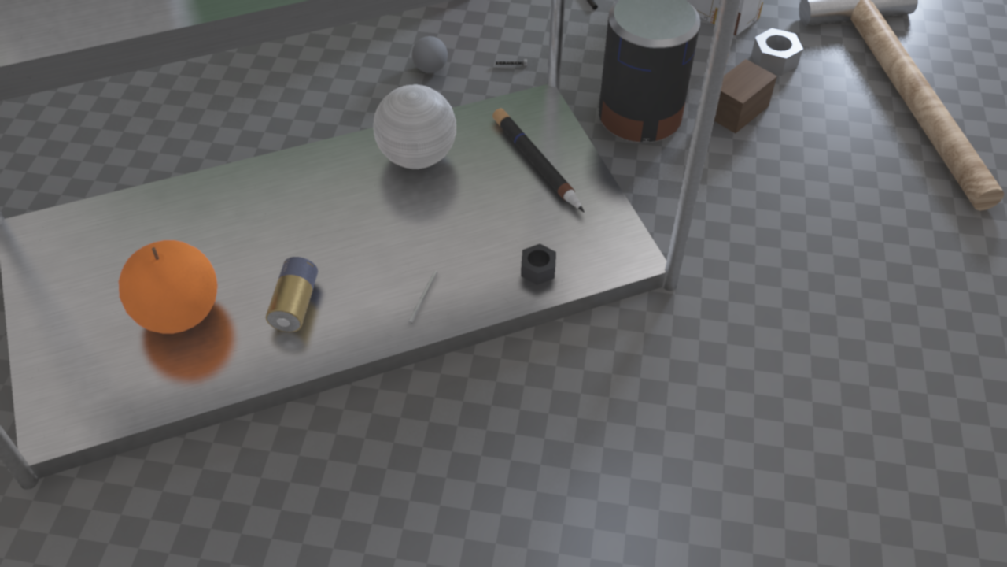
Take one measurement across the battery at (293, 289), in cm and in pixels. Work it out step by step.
Actual span ≈ 5.5 cm
Edge pixels: (280, 330), (304, 258)
Span in pixels = √((304 − 280)² + (330 − 258)²) = 76 px
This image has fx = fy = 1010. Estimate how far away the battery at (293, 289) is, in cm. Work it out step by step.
Depth = focal length × actual span ÷ span in pixels = 1010 × 5.5 ÷ 76 = 73.1 cm
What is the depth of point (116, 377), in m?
0.700
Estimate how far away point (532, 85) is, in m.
0.925
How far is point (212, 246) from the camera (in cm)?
77.6
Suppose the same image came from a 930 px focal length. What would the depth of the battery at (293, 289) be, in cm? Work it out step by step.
Depth = focal length × actual span ÷ span in pixels = 930 × 5.5 ÷ 76 = 67.3 cm
